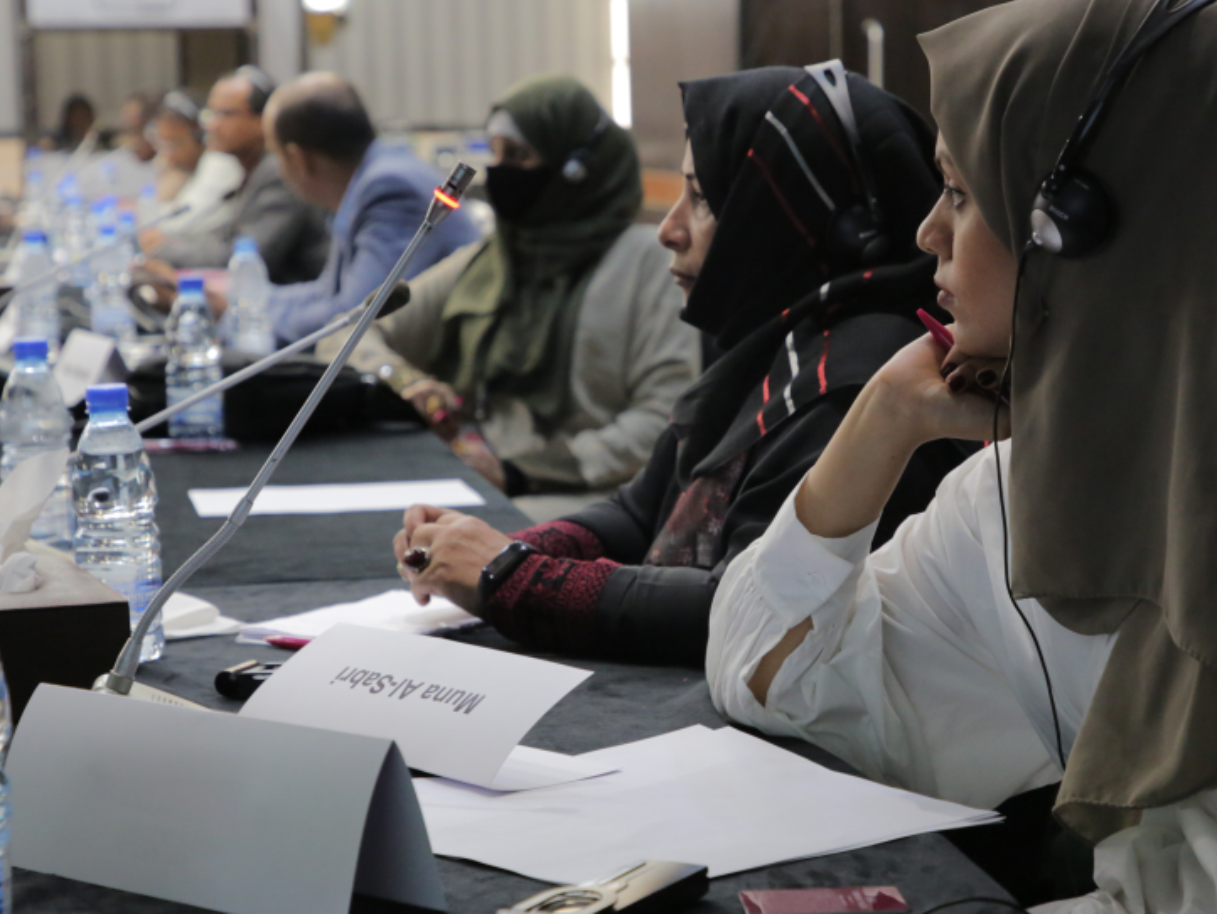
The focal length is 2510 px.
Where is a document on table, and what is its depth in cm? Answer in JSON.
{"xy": [678, 811], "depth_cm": 147.5}
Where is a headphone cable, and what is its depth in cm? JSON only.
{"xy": [1005, 518], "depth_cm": 157.9}
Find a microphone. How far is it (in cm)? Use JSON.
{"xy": [289, 437], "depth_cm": 151.5}
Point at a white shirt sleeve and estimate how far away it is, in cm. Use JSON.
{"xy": [890, 650], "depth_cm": 167.2}
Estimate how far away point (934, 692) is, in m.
1.670
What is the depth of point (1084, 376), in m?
1.444
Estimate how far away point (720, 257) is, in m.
2.139
